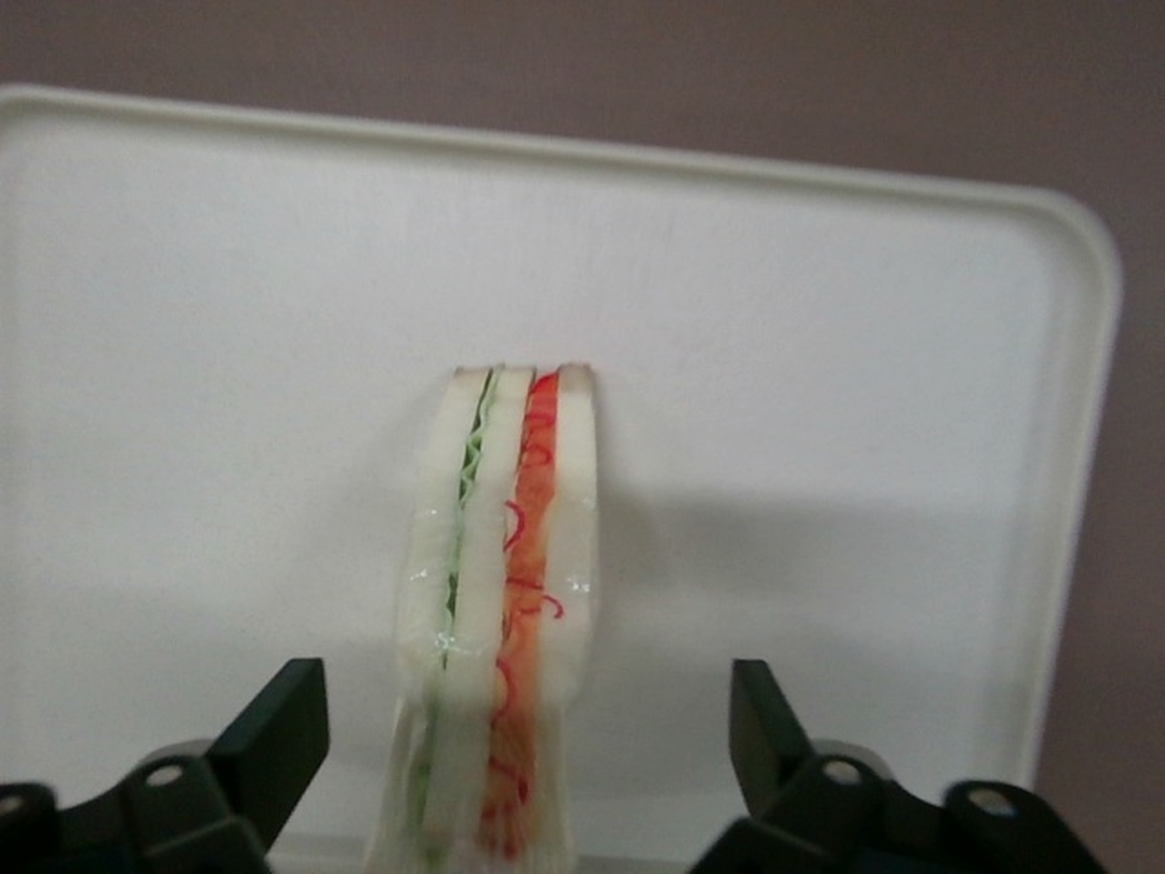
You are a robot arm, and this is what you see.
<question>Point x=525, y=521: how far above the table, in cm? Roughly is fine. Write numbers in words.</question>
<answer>Six centimetres.</answer>
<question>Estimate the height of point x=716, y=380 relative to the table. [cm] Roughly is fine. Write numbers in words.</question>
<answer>Zero centimetres.</answer>
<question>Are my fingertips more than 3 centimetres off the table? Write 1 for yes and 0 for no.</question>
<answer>1.</answer>
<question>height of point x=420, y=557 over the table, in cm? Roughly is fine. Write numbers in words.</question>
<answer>Six centimetres.</answer>
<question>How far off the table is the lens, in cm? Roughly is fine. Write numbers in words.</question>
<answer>Twenty-four centimetres.</answer>
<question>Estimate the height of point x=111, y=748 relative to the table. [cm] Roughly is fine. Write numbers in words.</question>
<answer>Zero centimetres.</answer>
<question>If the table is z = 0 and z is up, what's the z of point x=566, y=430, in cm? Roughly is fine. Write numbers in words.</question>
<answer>Three centimetres.</answer>
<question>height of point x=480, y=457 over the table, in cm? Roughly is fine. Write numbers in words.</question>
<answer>Four centimetres.</answer>
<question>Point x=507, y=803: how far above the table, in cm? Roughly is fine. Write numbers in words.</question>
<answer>Eight centimetres.</answer>
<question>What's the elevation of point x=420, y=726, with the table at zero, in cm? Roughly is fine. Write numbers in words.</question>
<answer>Eight centimetres.</answer>
